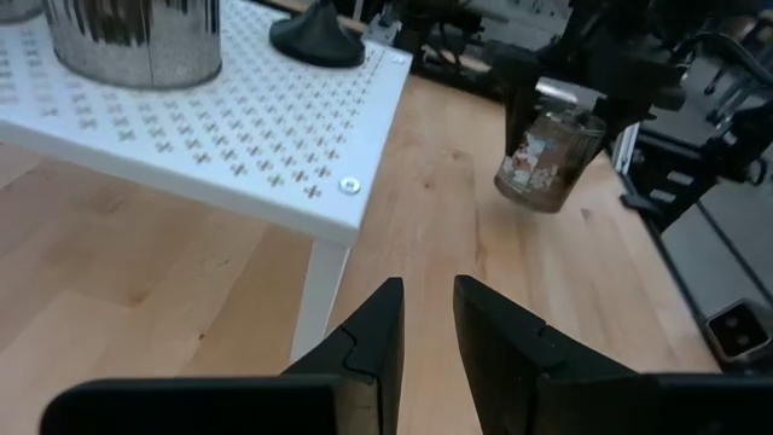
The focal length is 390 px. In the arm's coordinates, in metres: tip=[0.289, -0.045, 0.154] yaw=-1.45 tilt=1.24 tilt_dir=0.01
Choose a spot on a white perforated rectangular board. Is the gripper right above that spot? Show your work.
White perforated rectangular board: pixel (207, 133)
Where the gripper would land: below the image
Gap right in the image ~ -0.088 m
Gap up in the image ~ 0.088 m
Image right, in the arm's axes = (cos(yaw), sin(yaw)) = (cos(-1.45), sin(-1.45)) = (0.121, -0.993)
Image up, in the arm's axes = (-sin(yaw), cos(yaw)) = (0.993, 0.121)
Move = gap right * image right + gap up * image up = -0.088 * (0.121, -0.993) + 0.088 * (0.993, 0.121) = (0.077, 0.098) m
Goal = tip + move = (0.289, -0.045) + (0.077, 0.098) = (0.366, 0.053) m
Length of the move = sqrt(0.077**2 + 0.098**2) = 0.125 m
Lined up (within 0.02 m)? 0.125 >= 0.02, so no
